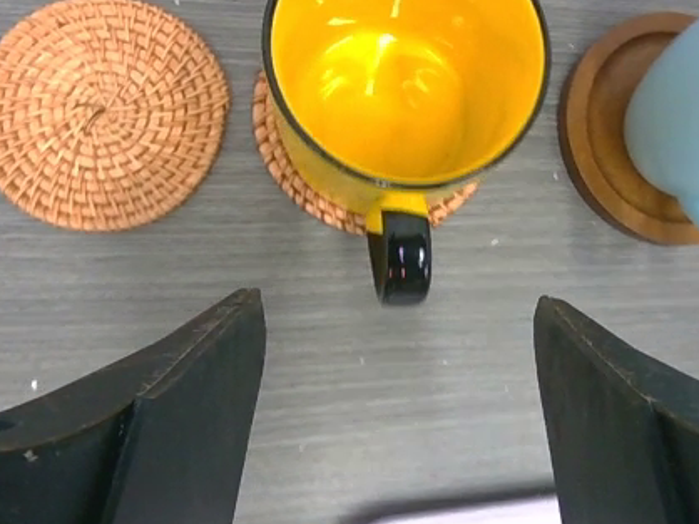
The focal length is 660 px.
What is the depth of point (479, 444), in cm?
28.0
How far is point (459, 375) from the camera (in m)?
0.282
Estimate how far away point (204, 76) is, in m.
0.272
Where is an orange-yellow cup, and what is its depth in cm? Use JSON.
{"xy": [403, 34], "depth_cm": 25.9}
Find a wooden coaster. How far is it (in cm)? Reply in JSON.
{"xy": [601, 84], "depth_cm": 29.8}
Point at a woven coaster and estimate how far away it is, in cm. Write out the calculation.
Location: (99, 104)
Opposite edges: (61, 225), (136, 1)
Apparent span = sqrt((136 - 61)^2 + (225 - 1)^2) = 236 px
Actual span ≈ 9.7 cm
Depth = focal length * actual span / apparent span = 660 * 9.7 / 236 = 27.1 cm
